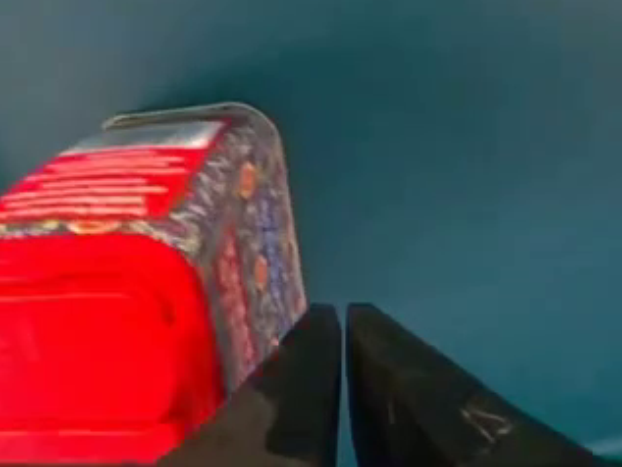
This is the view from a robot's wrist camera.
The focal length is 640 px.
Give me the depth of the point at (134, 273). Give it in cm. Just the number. 8.3
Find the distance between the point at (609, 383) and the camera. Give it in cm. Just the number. 18.7
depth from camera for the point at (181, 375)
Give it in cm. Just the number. 8.7
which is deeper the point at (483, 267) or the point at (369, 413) point at (483, 267)
